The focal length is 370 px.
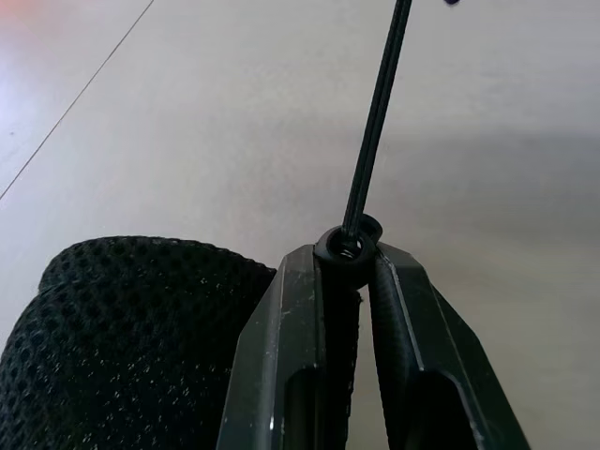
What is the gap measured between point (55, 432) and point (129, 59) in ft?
0.747

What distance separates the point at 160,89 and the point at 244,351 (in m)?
0.196

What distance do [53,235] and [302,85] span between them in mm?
143

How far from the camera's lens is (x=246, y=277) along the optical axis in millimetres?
98

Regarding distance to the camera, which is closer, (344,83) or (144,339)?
(144,339)

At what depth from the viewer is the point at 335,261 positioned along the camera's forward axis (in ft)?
0.280

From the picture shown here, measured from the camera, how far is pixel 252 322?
0.217ft

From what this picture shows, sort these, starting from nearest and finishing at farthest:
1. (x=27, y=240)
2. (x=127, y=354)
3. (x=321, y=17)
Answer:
(x=127, y=354)
(x=27, y=240)
(x=321, y=17)

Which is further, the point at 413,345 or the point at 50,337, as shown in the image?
the point at 50,337

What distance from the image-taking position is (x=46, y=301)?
0.309ft

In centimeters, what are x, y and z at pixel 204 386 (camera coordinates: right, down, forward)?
(-2.2, 3.7, 8.4)

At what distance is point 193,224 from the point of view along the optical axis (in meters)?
0.157

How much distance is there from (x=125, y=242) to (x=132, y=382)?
37 millimetres

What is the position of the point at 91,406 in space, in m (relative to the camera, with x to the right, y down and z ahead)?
(-0.046, 0.040, 0.081)

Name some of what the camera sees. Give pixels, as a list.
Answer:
- bulging mesh bag (122, 347)

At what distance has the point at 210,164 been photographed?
6.92 inches

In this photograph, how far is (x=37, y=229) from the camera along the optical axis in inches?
6.42

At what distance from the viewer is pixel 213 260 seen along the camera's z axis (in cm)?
9.5
